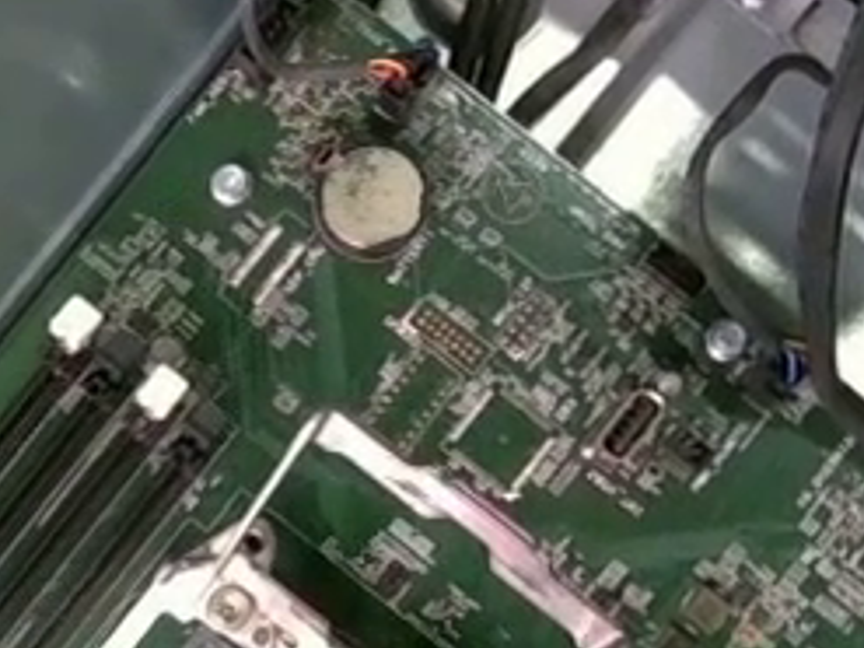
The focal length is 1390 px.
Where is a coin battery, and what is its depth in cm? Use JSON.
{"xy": [369, 197], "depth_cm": 26.6}
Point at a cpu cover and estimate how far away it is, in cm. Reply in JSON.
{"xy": [470, 530], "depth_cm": 26.8}
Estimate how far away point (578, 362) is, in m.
0.27
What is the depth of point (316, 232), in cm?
27.1
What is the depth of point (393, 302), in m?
0.27
